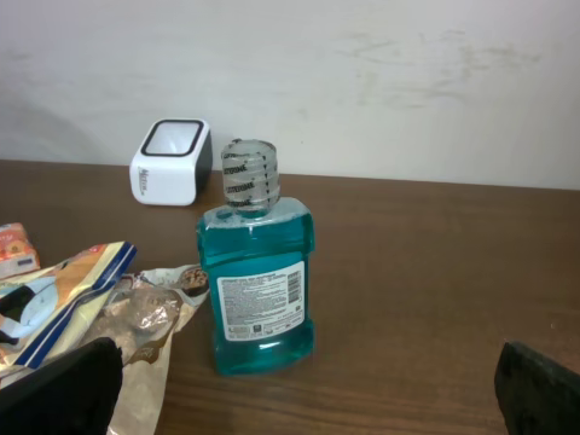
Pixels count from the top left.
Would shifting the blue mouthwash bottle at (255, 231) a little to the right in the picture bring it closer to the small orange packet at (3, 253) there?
no
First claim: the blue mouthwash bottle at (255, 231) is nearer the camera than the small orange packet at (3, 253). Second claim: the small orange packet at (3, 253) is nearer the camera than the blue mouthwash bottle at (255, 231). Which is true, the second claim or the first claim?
the first claim
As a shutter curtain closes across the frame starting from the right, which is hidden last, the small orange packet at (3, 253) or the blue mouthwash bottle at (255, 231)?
the small orange packet
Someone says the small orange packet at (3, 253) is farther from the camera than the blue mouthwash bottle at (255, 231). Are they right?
yes
